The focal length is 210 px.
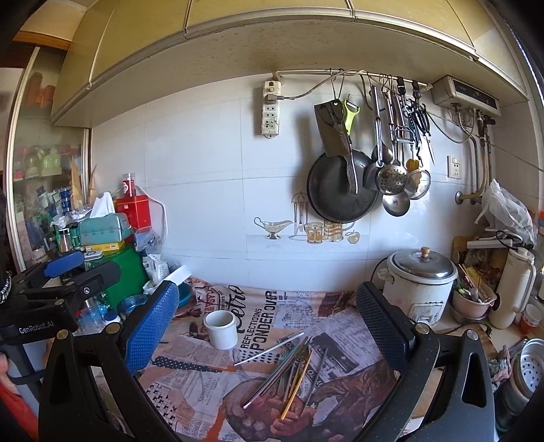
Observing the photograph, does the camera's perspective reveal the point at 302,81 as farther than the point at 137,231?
No

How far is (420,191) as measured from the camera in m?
0.54

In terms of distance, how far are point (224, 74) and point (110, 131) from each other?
0.65m

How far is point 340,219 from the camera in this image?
0.63 metres

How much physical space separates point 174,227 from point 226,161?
0.34 metres

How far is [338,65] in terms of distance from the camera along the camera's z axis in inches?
20.00

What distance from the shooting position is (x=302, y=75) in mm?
575

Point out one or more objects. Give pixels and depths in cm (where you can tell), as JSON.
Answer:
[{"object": "white rice cooker", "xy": [420, 284], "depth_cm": 43.6}, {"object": "white thermos", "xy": [513, 289]}, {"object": "white cylindrical cup", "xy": [221, 328], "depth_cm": 49.6}, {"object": "newspaper-print cloth", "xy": [190, 384], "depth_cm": 38.0}, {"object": "pan", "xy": [340, 190], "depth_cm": 58.5}]

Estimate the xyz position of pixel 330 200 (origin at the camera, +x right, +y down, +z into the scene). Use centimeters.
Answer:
(19.2, -7.2, 60.0)

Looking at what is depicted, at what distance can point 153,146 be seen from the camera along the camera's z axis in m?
0.73

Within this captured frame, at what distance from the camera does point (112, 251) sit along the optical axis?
24.52 inches

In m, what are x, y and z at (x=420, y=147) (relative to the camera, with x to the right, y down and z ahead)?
(0.472, -0.235, 0.480)

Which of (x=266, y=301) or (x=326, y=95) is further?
(x=266, y=301)

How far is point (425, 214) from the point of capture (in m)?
0.61

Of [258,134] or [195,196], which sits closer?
[258,134]

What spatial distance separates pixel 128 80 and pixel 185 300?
81.0 cm

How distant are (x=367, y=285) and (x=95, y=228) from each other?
2.768 ft

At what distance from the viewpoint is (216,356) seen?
0.49m
